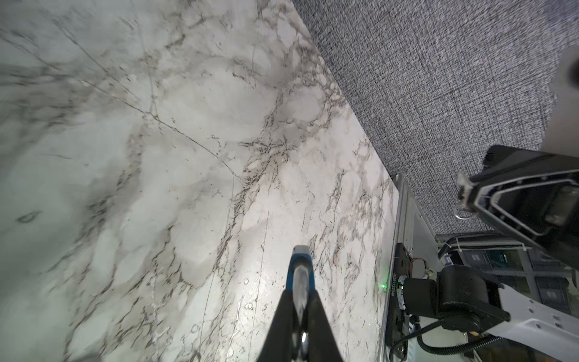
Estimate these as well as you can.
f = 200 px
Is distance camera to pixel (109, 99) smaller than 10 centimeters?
no
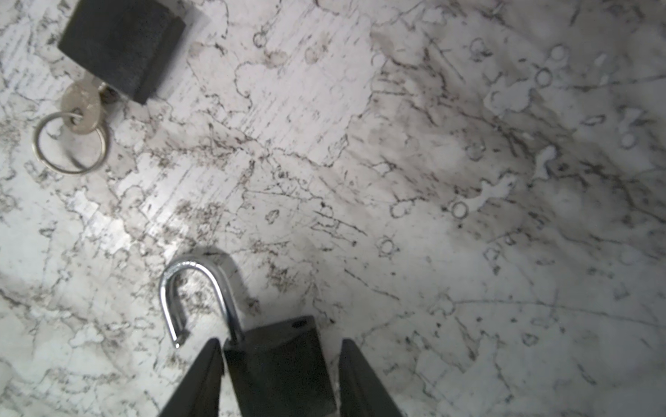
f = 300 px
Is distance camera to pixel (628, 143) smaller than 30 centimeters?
yes
